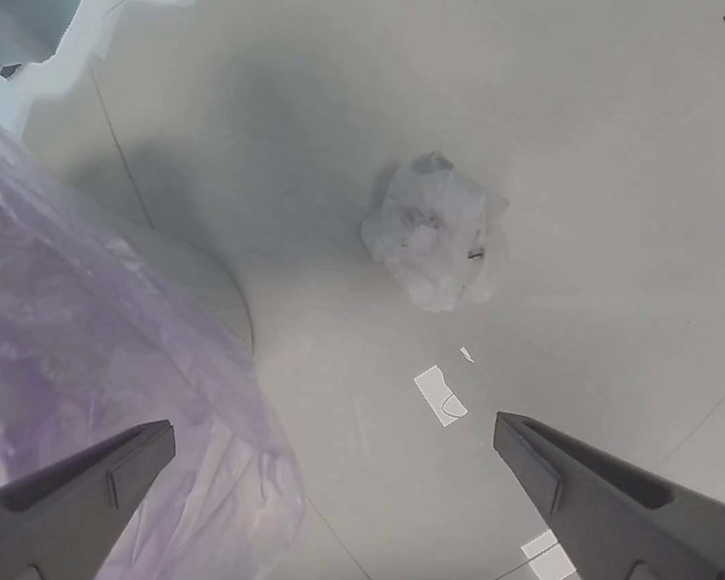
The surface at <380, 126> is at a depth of 283 millimetres.
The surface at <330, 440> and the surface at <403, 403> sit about 68 millimetres from each other.
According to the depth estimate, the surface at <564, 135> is 275 millimetres from the camera.
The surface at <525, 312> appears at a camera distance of 274 millimetres.
